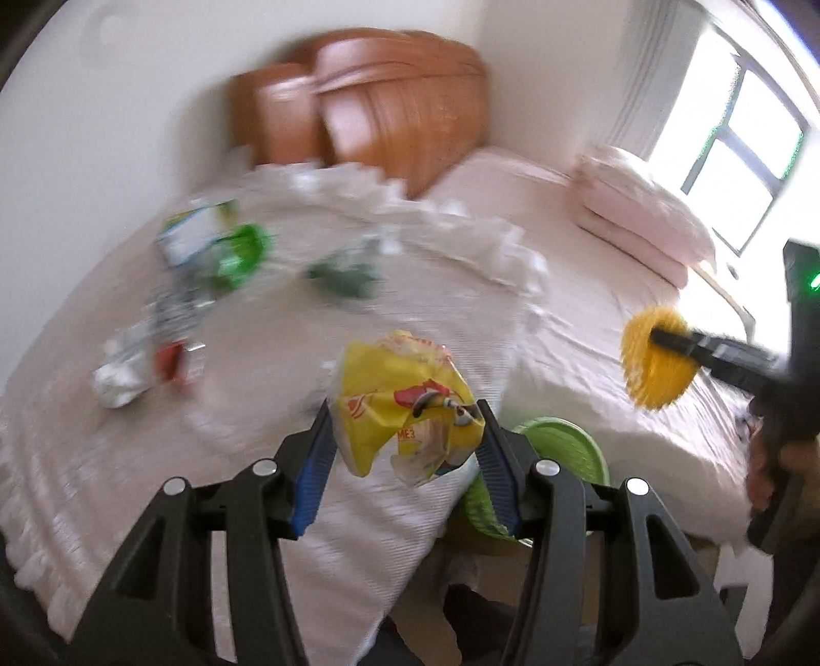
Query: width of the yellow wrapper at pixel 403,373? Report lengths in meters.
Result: 0.046 meters
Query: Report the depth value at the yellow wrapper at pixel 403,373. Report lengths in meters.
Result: 0.097 meters
